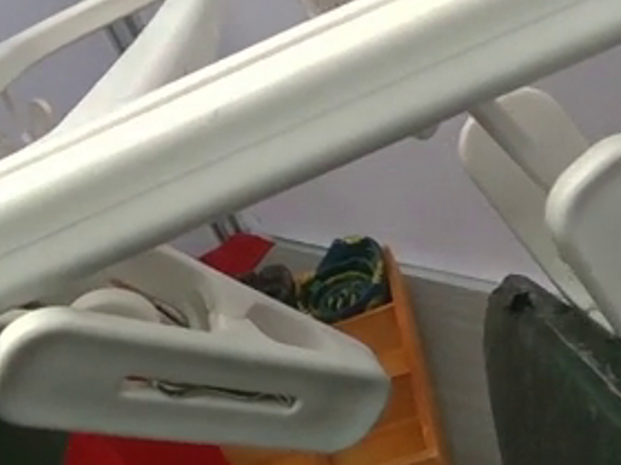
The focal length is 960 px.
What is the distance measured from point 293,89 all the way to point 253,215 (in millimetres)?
988

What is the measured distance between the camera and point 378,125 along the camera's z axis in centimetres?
9.4

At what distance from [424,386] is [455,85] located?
0.642 meters

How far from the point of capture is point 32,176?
3.82 inches

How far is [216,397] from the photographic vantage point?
124mm

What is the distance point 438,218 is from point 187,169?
777 mm

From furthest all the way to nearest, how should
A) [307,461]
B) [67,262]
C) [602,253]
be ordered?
[307,461] > [602,253] > [67,262]

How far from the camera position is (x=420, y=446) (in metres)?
0.708

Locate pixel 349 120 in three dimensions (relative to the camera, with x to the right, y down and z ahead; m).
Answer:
(0.004, -0.011, 0.094)

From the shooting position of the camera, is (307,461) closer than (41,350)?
No

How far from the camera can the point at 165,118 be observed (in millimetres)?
95

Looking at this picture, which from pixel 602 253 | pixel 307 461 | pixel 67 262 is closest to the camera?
pixel 67 262

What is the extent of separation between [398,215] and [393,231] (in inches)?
0.85

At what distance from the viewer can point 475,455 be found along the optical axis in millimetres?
704

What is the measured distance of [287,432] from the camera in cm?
13.3

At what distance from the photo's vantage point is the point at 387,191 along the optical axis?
34.96 inches

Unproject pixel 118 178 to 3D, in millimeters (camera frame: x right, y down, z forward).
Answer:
(-19, -6, 95)

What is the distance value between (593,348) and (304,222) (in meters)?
0.902

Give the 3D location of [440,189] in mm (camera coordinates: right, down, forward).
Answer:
(113, -39, 840)

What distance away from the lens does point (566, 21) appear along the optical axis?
91 millimetres

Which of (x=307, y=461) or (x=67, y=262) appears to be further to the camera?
(x=307, y=461)
